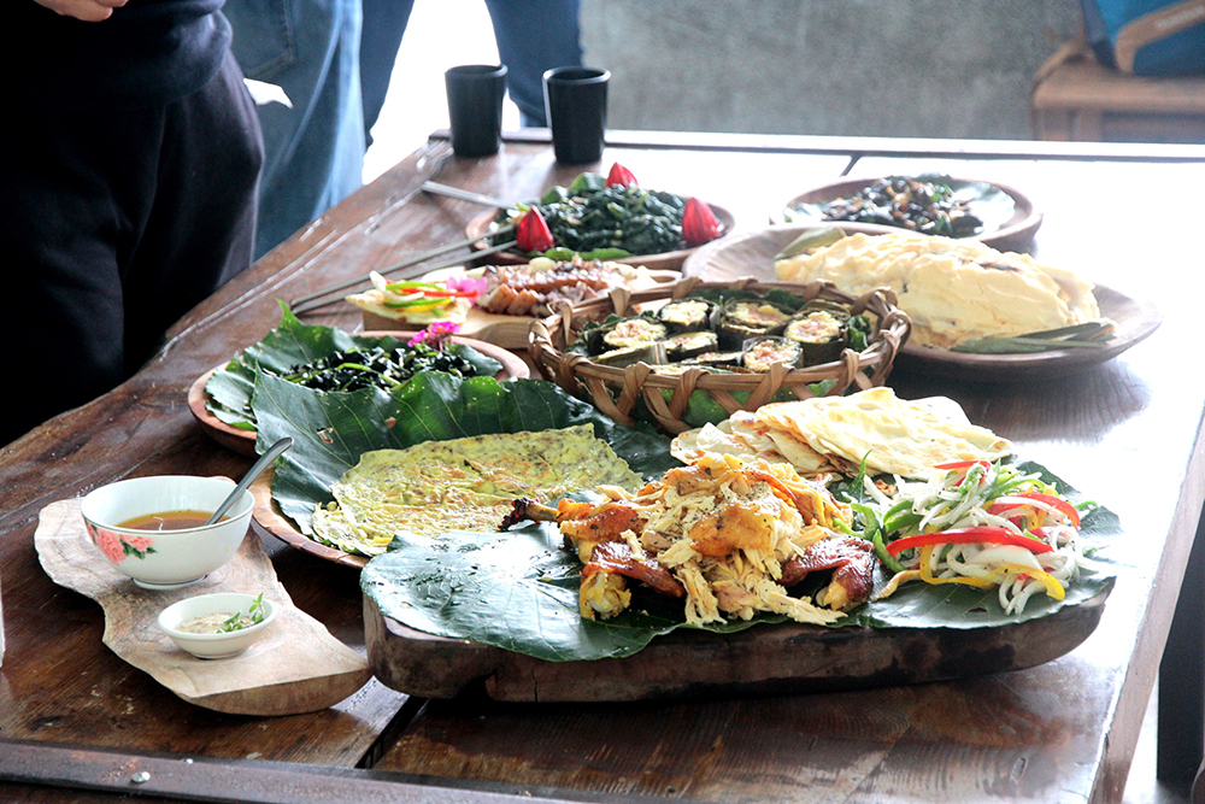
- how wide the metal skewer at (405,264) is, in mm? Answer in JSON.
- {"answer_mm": 5}
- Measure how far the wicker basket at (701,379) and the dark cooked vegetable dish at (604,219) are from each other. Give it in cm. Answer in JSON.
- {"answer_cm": 54.2}
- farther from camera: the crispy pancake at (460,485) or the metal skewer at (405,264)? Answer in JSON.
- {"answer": "metal skewer"}
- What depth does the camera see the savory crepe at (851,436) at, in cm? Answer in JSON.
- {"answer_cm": 118.5}
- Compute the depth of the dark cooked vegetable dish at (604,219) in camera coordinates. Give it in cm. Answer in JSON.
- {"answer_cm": 176.2}
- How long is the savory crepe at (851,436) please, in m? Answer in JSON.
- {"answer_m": 0.224}
